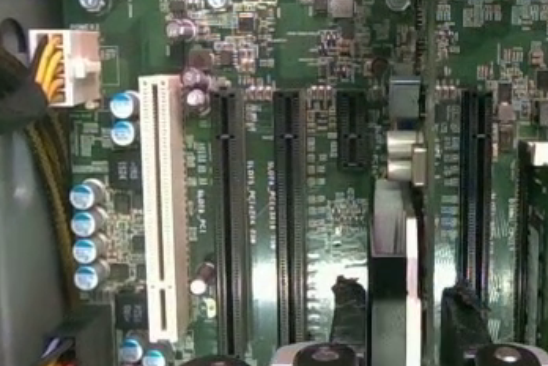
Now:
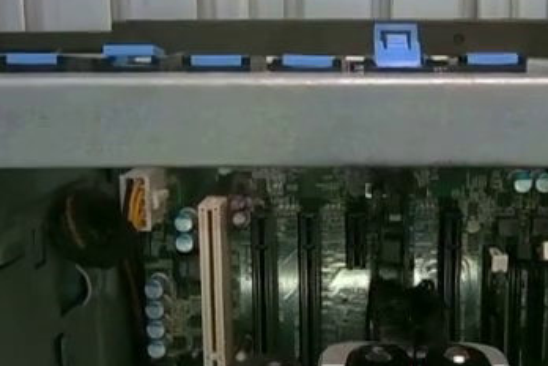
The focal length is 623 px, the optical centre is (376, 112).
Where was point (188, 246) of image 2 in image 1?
[127, 138]
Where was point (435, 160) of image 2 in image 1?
moved
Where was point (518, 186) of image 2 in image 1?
out of view
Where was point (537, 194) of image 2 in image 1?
out of view
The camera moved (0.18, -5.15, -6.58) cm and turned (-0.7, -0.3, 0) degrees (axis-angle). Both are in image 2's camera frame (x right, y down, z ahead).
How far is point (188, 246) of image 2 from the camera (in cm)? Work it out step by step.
In image 1: (127, 138)
Lens distortion: small
Corrected for the turn = (127, 138) rotated by (0.7, 0.3, 0) degrees = (131, 130)
Shift in y = 130 - 246 = -116 px
Pixels from centre = 130 - 112 = 18 px
Depth = (focal length × move down - pixels from centre × move ahead) / shift = (623 × (-5.15) - 18 × (-6.58)) / (-116) = (-3208.45 - (-118.44)) / (-116) = -3090.01 / (-116) = 26.6 cm
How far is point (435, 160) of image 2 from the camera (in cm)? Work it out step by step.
In image 1: it moved, so can't triangulate
Estimated depth ≈ 11.7 cm
